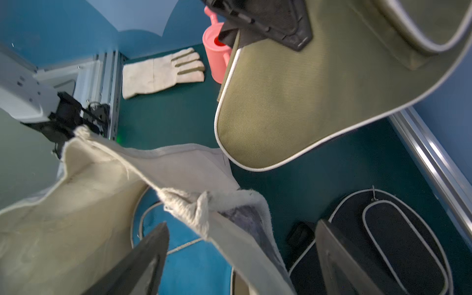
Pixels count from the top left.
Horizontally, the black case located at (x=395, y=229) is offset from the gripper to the right.
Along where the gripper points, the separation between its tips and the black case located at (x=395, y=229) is 150 mm.
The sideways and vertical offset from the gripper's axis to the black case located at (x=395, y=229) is 301 mm right and 191 mm down.
